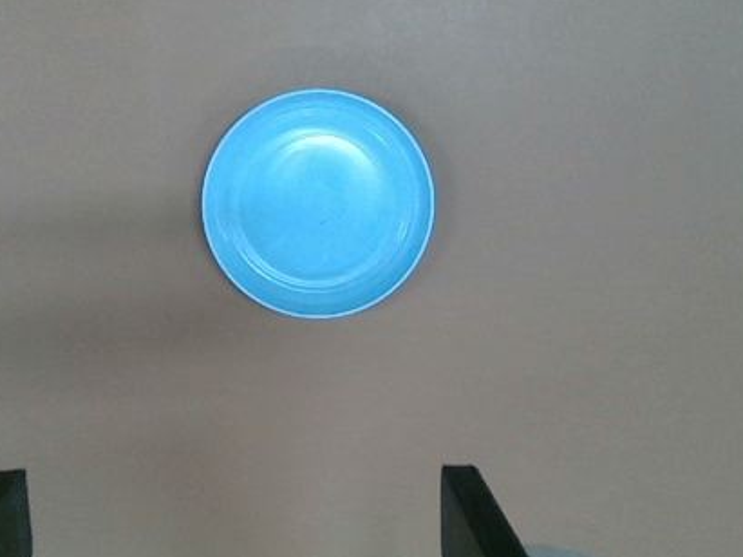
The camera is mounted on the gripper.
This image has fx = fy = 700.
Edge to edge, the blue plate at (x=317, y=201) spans 19.9 cm.
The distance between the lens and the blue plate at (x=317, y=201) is 61.4 cm.
